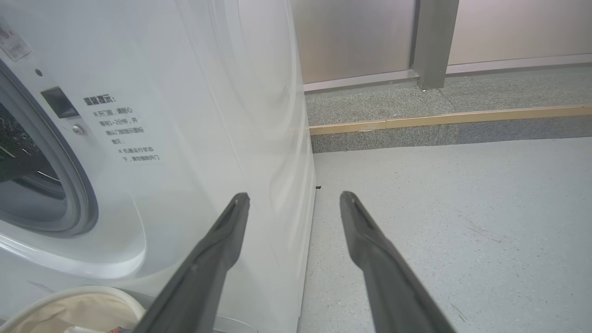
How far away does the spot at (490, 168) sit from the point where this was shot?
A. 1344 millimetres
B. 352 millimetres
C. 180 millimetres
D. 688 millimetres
D. 688 millimetres
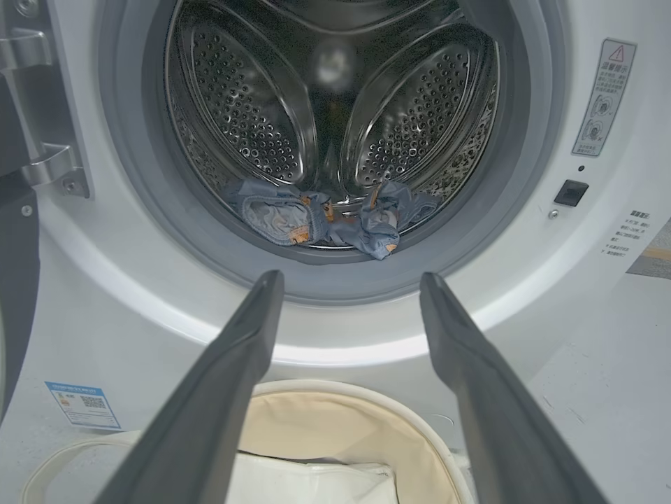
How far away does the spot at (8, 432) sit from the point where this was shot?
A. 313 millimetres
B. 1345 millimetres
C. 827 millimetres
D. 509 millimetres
D. 509 millimetres
